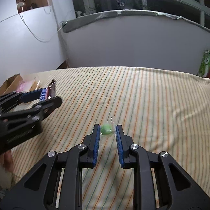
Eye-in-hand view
> Where along the depth axis is the green candy at pixel (106, 128), counting from the camera? Answer in a sentence.
That's 12.4 centimetres.
> Order the point at (119, 108) and the point at (42, 87) by distance to the camera: which is closest? Answer in a sentence.
The point at (119, 108) is nearer.
> If I drew a straight line from the green candy at pixel (106, 128) to the point at (119, 108), how long would it be? Tell me briefly.
approx 5.8 centimetres
